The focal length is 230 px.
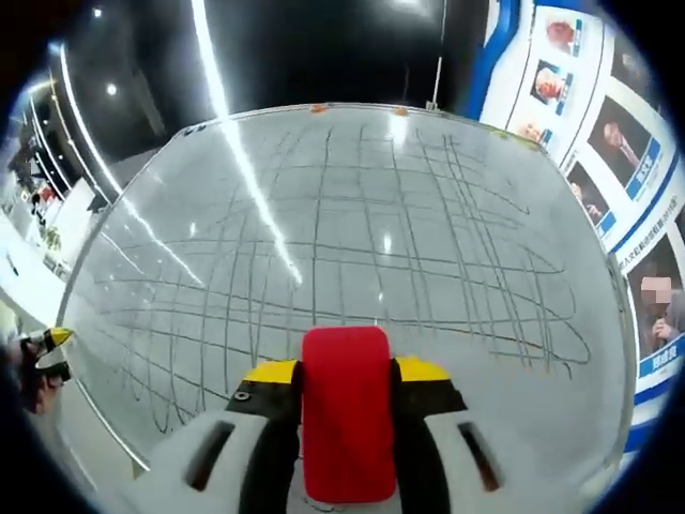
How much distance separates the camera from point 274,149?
0.281m

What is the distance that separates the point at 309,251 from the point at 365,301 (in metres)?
0.062

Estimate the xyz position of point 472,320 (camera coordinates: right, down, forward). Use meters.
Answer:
(0.093, 0.044, 0.140)

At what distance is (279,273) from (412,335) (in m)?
0.109

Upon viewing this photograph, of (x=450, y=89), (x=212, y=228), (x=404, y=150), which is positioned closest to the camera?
(x=212, y=228)

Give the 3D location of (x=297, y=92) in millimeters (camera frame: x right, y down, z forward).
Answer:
(-400, -1419, 1486)

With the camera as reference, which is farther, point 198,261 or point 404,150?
point 404,150

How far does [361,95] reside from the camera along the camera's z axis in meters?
1.490

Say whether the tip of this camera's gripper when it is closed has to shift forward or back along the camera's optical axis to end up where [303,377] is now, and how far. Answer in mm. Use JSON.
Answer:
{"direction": "back", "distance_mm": 29}

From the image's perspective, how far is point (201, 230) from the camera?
0.681 ft

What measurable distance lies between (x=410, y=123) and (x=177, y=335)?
0.418 m

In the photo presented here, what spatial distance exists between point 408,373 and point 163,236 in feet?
0.965

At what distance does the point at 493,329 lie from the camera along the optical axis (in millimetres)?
134

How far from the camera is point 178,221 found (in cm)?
22.2

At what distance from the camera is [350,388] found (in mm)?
95

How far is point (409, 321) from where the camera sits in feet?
0.474

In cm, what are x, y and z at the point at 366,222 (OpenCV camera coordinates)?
(1.9, -3.3, 19.4)

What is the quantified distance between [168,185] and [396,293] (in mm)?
383

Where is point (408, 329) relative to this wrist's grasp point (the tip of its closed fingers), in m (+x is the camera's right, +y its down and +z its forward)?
(0.032, -0.009, 0.014)

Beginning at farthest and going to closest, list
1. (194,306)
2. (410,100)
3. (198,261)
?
(410,100)
(198,261)
(194,306)

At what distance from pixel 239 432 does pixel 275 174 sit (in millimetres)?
256

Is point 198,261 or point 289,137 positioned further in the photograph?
point 289,137

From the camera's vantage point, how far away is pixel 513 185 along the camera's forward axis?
0.728ft

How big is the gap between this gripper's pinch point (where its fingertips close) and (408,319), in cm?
4.0

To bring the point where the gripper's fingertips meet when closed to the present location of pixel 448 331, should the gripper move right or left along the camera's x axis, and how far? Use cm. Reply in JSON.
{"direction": "right", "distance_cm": 6.1}

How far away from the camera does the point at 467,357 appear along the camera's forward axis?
12.7 centimetres

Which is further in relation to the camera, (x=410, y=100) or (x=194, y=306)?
(x=410, y=100)
